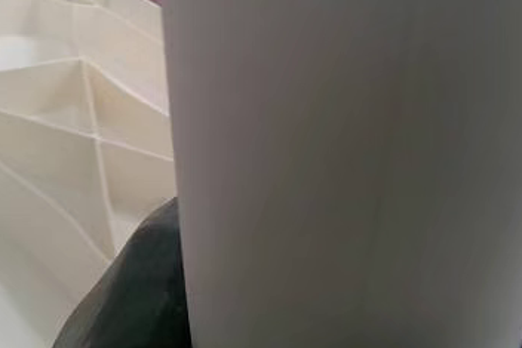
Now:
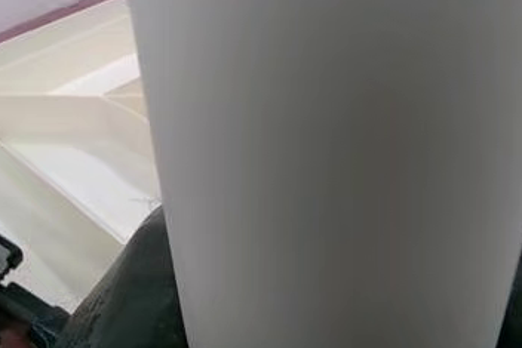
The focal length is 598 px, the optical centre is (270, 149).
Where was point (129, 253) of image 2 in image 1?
on the gripper
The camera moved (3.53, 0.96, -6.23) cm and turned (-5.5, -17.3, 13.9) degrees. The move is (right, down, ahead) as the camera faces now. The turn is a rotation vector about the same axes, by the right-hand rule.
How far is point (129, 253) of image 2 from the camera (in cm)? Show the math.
In image 1: it moves with the camera, so can't triangulate
Depth ≈ 7.2 cm
